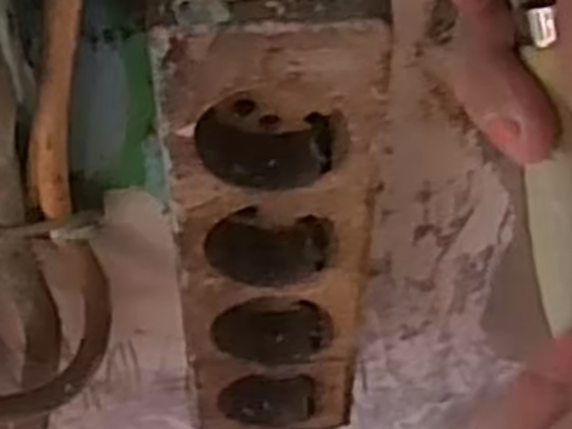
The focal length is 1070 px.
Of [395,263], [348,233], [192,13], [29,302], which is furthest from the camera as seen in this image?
[395,263]

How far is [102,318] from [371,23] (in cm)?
15.6

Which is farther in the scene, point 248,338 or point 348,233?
point 248,338

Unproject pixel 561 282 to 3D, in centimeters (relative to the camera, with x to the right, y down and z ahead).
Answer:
(5.6, 1.4, 22.0)

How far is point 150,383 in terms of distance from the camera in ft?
1.417

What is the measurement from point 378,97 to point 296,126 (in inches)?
1.58

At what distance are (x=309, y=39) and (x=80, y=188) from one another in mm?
116

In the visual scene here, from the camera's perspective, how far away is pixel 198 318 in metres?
0.325

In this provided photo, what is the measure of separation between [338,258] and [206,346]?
5.9 centimetres

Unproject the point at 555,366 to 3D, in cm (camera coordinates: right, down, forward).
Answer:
(5.3, 3.0, 21.2)

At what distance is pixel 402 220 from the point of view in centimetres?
36.4

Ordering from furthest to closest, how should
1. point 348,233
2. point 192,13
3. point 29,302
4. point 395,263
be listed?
point 395,263
point 29,302
point 348,233
point 192,13

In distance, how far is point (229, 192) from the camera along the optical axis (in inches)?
10.90

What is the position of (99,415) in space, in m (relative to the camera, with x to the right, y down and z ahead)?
(-0.078, 0.083, 0.449)

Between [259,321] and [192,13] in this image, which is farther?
[259,321]

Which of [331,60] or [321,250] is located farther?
[321,250]

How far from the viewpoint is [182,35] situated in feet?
0.759

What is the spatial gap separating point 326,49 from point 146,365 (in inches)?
8.48

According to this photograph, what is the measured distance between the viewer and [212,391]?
0.361m

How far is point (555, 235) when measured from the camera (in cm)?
21.8

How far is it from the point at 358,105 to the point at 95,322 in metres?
0.137

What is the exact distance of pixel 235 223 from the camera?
312mm

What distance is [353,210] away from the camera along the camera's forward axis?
28.4 cm
